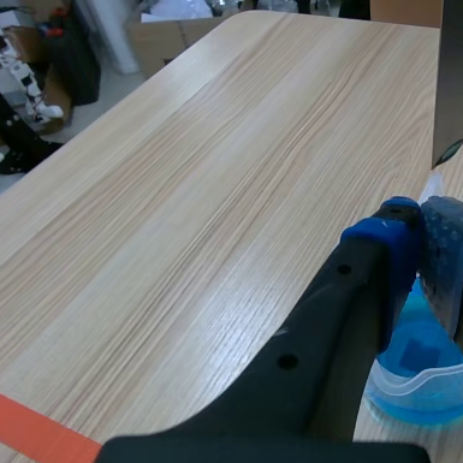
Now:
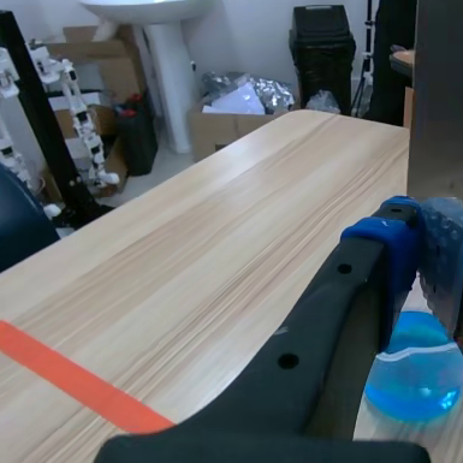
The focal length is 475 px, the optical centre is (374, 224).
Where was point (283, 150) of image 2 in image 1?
[230, 68]
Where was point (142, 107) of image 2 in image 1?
[71, 23]
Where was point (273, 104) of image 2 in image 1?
[220, 3]
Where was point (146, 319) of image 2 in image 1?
[83, 320]
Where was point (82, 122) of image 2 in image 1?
[1, 49]
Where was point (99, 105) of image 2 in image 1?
[18, 26]
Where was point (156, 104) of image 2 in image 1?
[88, 17]
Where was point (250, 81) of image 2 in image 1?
out of view
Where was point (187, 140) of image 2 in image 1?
[131, 57]
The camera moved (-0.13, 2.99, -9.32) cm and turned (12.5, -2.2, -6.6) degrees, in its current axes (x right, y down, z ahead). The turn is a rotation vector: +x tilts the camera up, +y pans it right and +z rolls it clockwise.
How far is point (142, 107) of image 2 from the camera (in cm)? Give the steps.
In image 1: (71, 23)
Lens distortion: too large to triangulate
Depth ~ 227.0 cm
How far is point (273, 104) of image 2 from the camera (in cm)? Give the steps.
In image 1: (220, 3)
Lens distortion: small
Corrected for the turn = (220, 3) rotated by (-12.5, 2.2, 6.6) degrees = (269, 107)
Shift in x = 269 - 273 = -4 px, too small to triangulate
Depth ~ 236.2 cm
